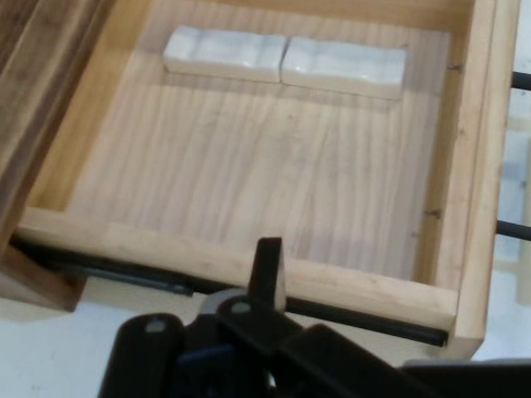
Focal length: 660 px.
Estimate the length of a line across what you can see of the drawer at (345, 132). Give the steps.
Physical size: about 30.9 cm
Edges: (70, 102), (502, 150)
Size in pixels = sqrt((502 - 70)^2 + (150 - 102)^2) = 435 px
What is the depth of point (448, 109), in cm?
53.2
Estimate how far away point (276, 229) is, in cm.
52.1
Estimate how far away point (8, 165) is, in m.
0.44
